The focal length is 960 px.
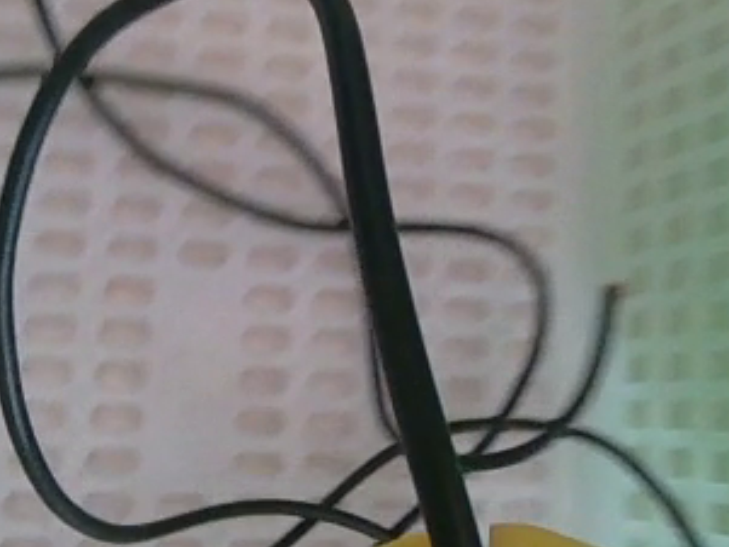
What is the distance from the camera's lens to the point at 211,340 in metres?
0.221

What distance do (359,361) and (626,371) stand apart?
0.062 m

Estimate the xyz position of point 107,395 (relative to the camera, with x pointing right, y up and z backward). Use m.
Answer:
(-0.055, -0.026, -0.216)

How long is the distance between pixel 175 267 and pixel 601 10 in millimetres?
125

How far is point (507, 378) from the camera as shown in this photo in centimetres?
22.7

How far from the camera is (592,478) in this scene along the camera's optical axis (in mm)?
225

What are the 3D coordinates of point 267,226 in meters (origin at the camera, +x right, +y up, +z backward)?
(-0.022, 0.011, -0.225)

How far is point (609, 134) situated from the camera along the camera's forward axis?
0.233 m

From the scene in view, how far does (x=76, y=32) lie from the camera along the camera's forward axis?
0.225m

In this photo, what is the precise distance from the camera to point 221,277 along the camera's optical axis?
0.731 feet

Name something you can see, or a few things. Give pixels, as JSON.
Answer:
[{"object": "thin black cable", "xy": [379, 223]}]

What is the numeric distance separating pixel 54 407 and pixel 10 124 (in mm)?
64

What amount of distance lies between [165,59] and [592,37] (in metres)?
0.107

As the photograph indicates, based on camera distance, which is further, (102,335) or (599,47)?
(599,47)

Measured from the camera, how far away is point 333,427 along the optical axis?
221 mm

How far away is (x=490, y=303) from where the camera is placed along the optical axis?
22.9 centimetres

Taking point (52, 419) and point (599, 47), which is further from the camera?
point (599, 47)
